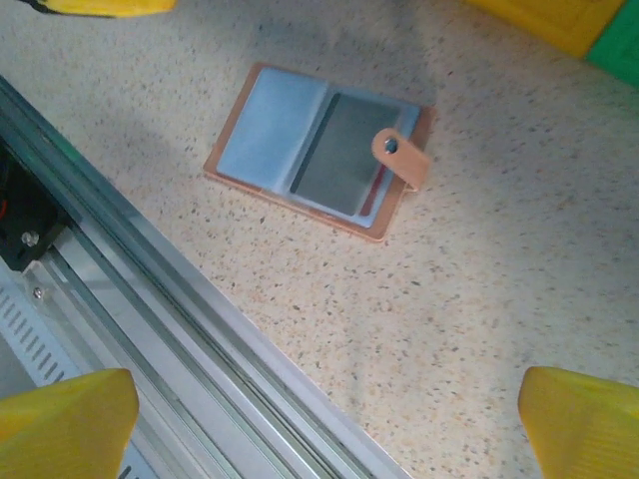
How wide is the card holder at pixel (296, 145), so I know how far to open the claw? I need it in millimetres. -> About 103 mm
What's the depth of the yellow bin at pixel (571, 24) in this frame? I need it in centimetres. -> About 23.2 cm
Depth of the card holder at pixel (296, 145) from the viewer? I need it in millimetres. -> About 298 mm
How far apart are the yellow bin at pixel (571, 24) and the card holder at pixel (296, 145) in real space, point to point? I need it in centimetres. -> About 19.0 cm
